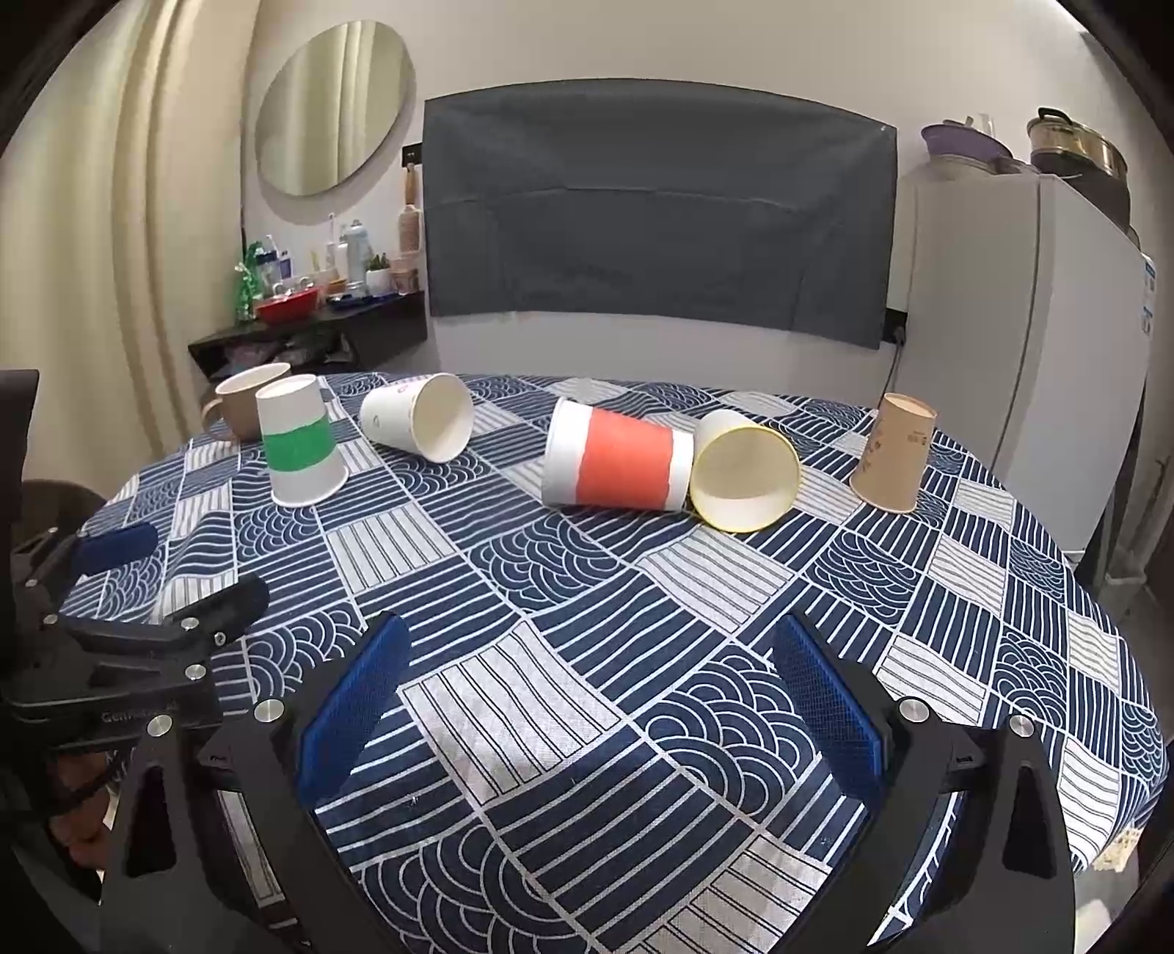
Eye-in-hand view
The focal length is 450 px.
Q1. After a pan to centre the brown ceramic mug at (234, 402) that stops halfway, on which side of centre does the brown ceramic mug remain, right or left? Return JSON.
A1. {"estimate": "left"}

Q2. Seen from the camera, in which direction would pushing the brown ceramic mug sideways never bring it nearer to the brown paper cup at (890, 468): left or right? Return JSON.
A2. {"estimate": "left"}

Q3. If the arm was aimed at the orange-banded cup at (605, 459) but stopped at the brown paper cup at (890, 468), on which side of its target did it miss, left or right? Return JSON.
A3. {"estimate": "right"}

